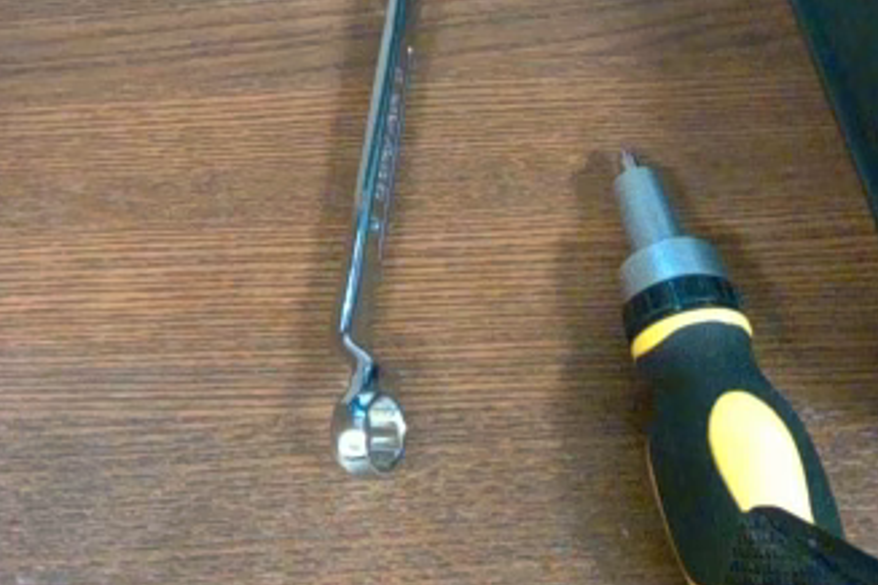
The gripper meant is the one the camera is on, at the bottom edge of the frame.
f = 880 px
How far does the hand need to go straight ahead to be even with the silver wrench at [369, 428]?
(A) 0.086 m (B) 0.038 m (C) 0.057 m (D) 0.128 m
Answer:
(A)
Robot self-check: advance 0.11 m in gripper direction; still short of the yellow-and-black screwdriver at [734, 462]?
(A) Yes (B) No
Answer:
(B)
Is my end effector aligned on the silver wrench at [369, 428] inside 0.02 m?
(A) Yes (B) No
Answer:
(B)
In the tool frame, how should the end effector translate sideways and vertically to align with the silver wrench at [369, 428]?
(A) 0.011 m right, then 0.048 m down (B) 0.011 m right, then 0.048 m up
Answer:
(A)
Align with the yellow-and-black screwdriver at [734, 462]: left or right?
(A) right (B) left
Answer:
(A)
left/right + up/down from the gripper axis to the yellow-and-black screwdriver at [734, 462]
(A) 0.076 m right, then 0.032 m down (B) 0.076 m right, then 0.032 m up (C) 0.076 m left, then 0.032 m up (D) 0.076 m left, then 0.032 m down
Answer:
(A)
